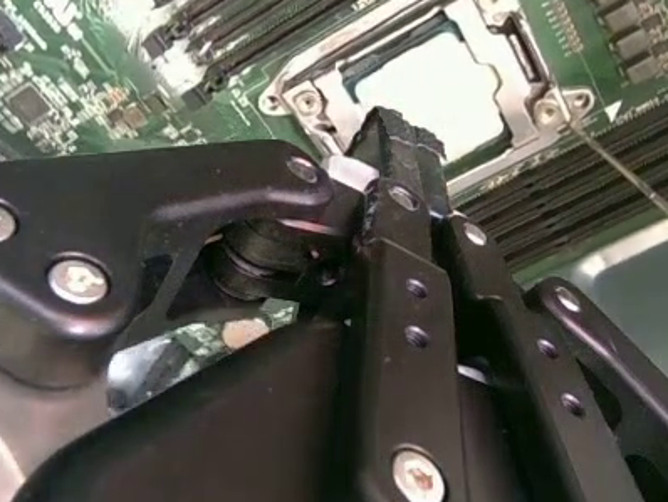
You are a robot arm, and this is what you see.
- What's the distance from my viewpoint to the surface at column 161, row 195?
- 0.088 metres
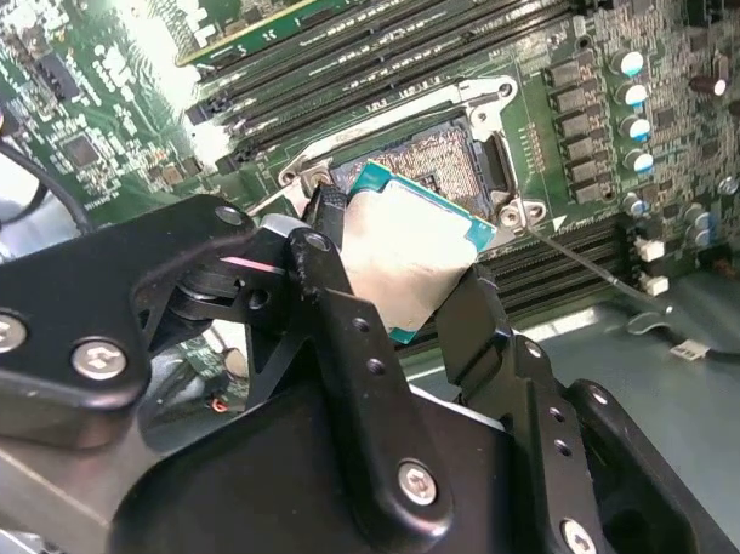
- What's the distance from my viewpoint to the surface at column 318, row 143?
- 0.196 metres
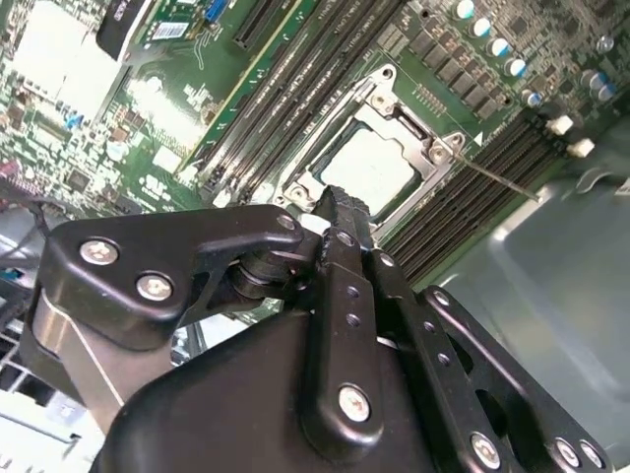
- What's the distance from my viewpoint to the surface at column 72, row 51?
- 0.191 metres
